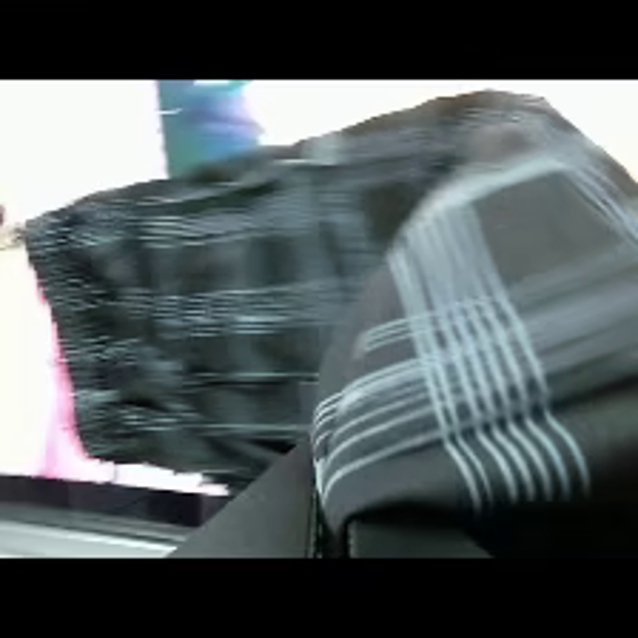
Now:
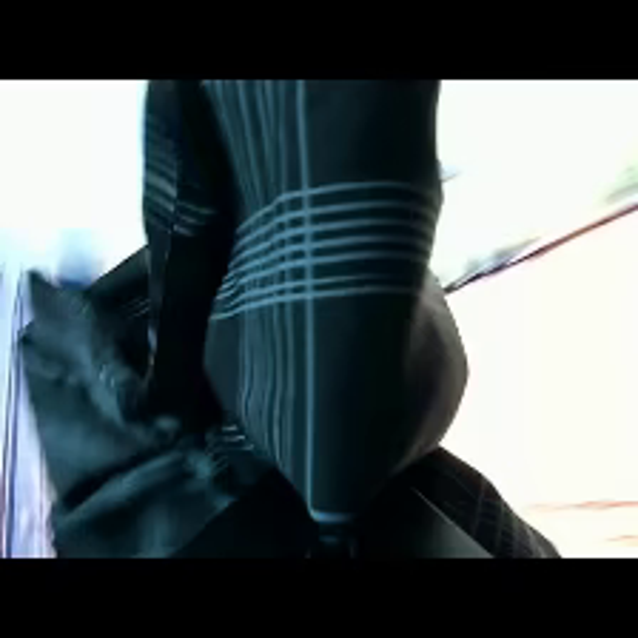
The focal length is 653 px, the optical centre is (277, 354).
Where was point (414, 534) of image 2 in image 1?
on the gripper
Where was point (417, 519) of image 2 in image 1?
on the gripper
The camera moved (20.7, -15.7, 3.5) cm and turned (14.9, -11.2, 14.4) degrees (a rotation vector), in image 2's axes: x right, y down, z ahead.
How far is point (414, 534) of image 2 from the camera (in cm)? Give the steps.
In image 1: it moves with the camera, so can't triangulate
Estimated depth ≈ 11.0 cm
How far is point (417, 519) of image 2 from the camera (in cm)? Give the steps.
In image 1: it moves with the camera, so can't triangulate
Estimated depth ≈ 11.5 cm
